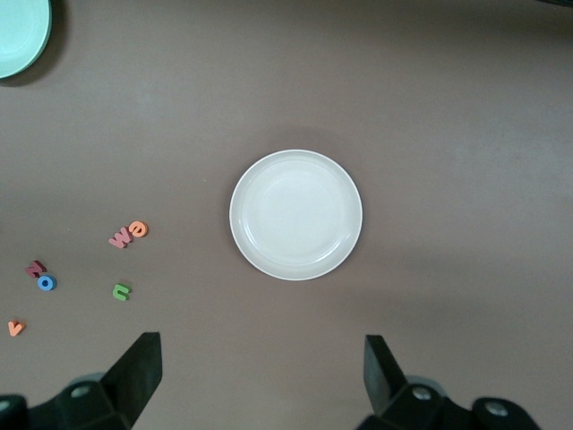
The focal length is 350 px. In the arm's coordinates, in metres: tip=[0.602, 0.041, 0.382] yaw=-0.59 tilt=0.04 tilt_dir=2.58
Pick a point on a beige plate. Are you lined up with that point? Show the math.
Beige plate: at (295, 216)
Spot straight below the gripper: (288, 226)
Gap right in the image ≈ 0.011 m
Gap up in the image ≈ 0.016 m
Image right, in the arm's axes = (cos(yaw), sin(yaw)) = (cos(-0.59), sin(-0.59)) = (0.831, -0.556)
Image up, in the arm's axes = (-sin(yaw), cos(yaw)) = (0.556, 0.831)
Move = gap right × image right + gap up × image up = 0.011 × (0.831, -0.556) + 0.016 × (0.556, 0.831) = (0.018, 0.007) m
Target = tip + move = (0.602, 0.041) + (0.018, 0.007) = (0.620, 0.048) m
Length of the move = √(0.018² + 0.007²) = 0.019 m
Lined up (within 0.02 m)? 0.019 < 0.02, so yes
